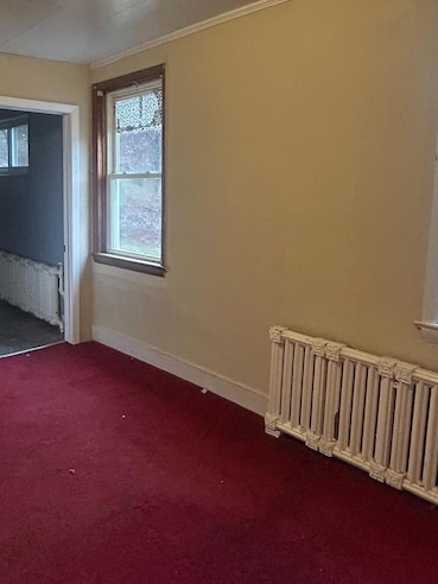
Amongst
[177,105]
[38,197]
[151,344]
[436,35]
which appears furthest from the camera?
[38,197]

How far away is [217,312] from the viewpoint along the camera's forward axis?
348 cm

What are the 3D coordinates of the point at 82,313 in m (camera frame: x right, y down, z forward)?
(-1.31, 0.20, 4.54)

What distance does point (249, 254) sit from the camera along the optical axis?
3189mm

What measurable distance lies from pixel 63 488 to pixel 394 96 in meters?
2.54

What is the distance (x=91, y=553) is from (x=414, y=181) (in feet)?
7.23

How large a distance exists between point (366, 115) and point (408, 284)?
2.89ft

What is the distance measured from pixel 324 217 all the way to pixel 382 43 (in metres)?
0.93

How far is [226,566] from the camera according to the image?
6.78 feet

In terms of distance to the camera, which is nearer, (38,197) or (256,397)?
(256,397)

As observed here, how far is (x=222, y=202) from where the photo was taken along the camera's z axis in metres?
3.28

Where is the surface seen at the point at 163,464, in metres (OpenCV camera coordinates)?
(-0.32, 0.92, 2.72)

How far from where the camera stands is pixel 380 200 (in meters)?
2.55

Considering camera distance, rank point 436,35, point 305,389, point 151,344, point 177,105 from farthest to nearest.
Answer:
point 151,344 > point 177,105 > point 305,389 > point 436,35

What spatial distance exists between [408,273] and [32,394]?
260cm

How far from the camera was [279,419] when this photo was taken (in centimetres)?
304

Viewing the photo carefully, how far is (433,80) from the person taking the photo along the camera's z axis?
228cm

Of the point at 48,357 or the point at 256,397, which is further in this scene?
the point at 48,357

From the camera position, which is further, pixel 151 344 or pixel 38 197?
pixel 38 197

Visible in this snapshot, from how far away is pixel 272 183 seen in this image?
2.98 meters

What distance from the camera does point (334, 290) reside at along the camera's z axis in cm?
281

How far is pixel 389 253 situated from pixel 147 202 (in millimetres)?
2109

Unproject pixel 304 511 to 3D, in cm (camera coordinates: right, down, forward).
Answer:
(38, 100, 245)
